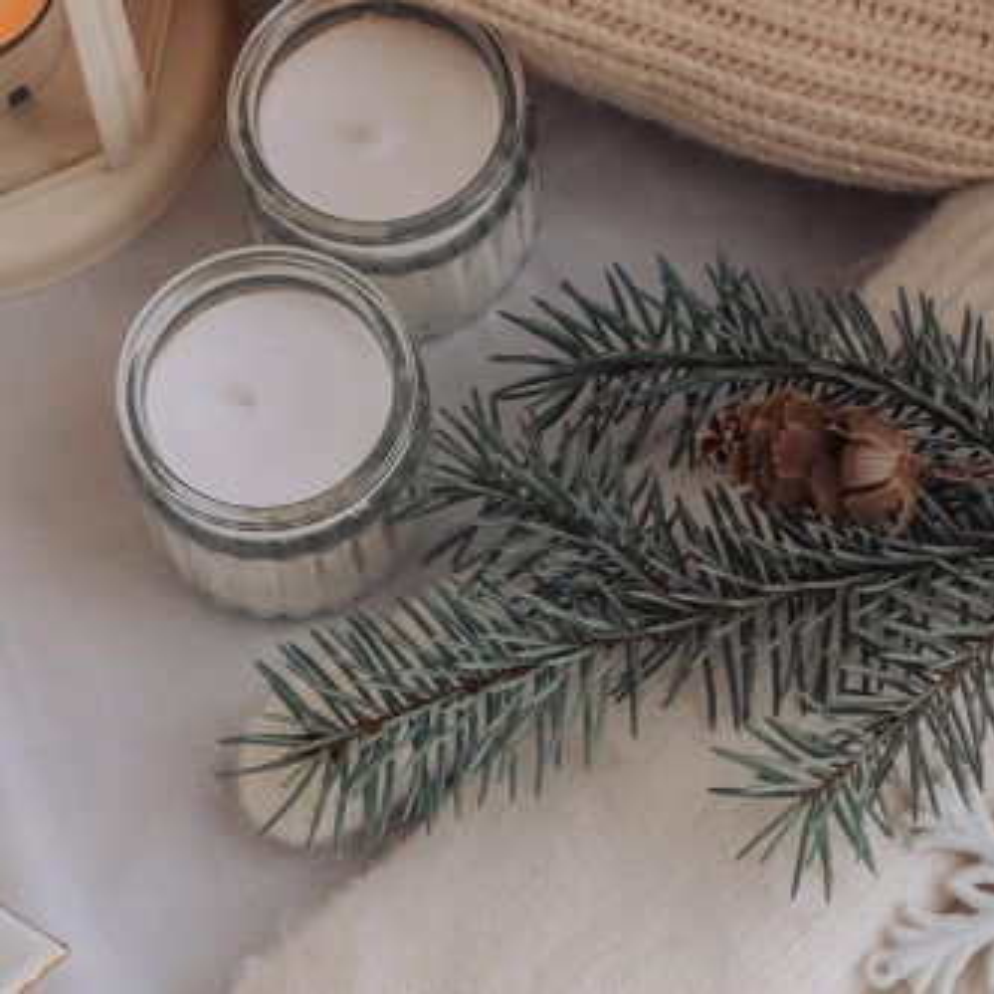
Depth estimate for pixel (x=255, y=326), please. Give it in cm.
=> 53.0
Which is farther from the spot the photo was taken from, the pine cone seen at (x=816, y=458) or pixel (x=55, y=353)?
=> pixel (x=55, y=353)
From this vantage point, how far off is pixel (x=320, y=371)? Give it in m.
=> 0.526
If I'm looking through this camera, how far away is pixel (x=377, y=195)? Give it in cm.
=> 54.4
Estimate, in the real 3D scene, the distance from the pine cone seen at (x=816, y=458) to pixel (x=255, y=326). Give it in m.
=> 0.188
